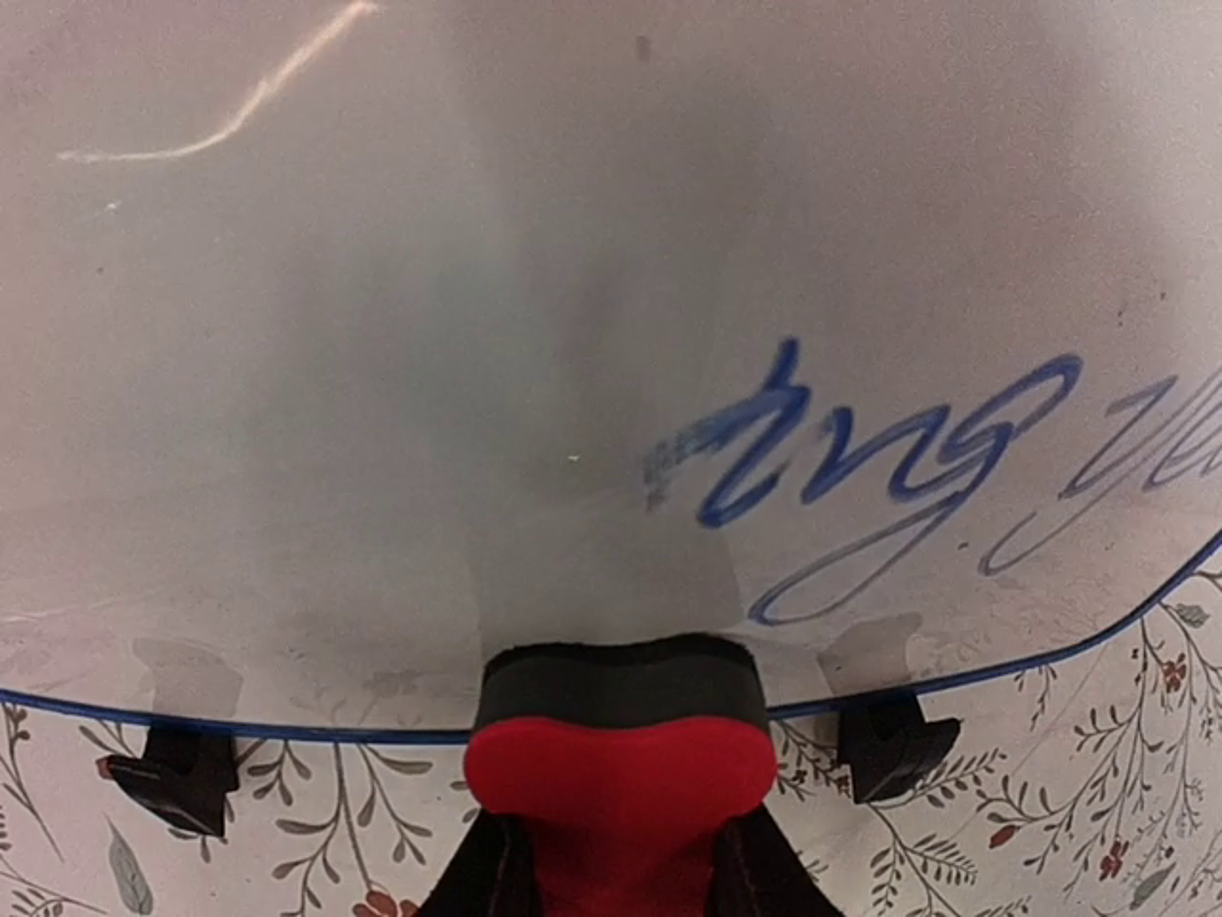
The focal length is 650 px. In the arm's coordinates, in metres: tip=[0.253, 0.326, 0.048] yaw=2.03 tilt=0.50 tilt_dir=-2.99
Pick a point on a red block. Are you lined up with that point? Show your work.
Red block: pixel (621, 765)
Where the gripper would land: (623, 788)
Offset right in the picture ≈ -0.005 m
Offset up in the picture ≈ 0.016 m
Picture right, in the arm's axes = (cos(yaw), sin(yaw)) = (cos(2.03), sin(2.03)) = (-0.443, 0.896)
Picture up, in the arm's axes = (-sin(yaw), cos(yaw)) = (-0.896, -0.443)
Move = offset right × picture right + offset up × picture up = -0.005 × (-0.443, 0.896) + 0.016 × (-0.896, -0.443) = (-0.012, -0.012) m
Target = tip + move = (0.253, 0.326) + (-0.012, -0.012) = (0.241, 0.314) m
Length of the move = √((-0.012)² + (-0.012)²) = 0.017 m
Lined up (within 0.02 m)? 0.017 < 0.02, so yes
